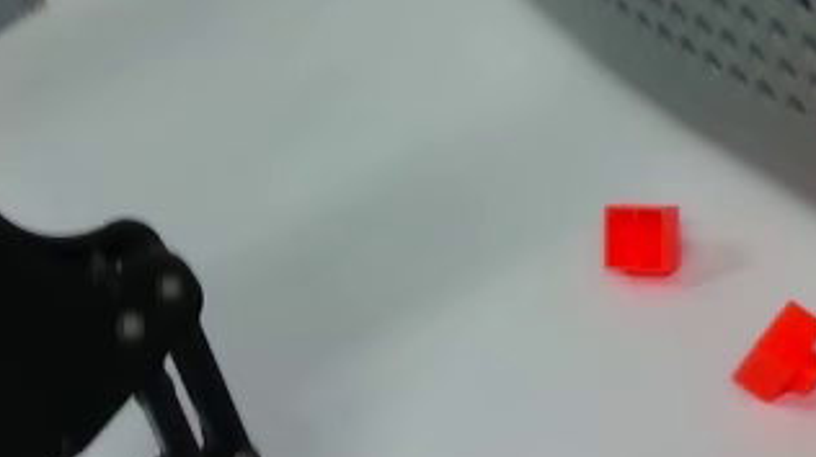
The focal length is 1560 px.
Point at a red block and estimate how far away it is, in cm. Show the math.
Position in the image: (644, 233)
Endpoints: (605, 241), (677, 241)
Size in pixels = 677 - 605 = 72 px
Real size ≈ 1.8 cm
Depth = focal length · real size / size in pixels = 1560 · 1.8 / 72 = 39.0 cm
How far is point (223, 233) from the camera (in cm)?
47.2
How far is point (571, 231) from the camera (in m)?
0.41
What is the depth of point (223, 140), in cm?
51.4
